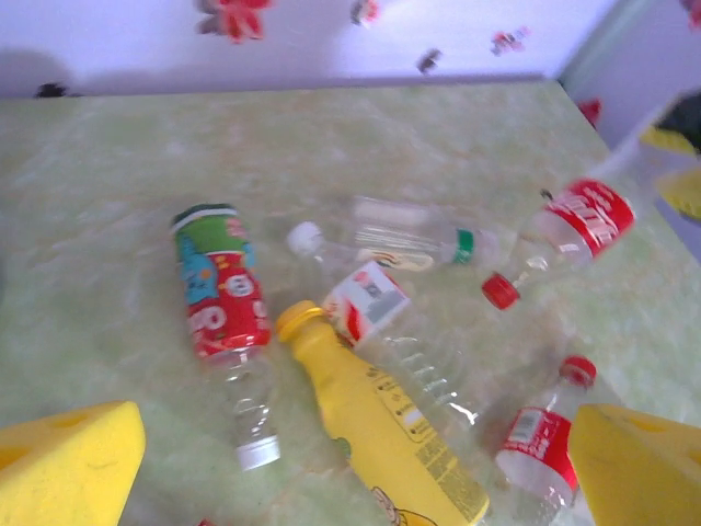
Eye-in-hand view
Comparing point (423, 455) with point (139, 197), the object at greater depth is point (139, 197).
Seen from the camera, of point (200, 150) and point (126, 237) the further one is point (200, 150).
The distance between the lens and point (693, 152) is 312 millimetres.
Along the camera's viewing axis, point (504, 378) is 429 millimetres out.
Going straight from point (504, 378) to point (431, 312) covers 97 millimetres.
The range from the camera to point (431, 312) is 445 millimetres.
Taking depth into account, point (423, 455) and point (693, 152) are 293 millimetres apart.
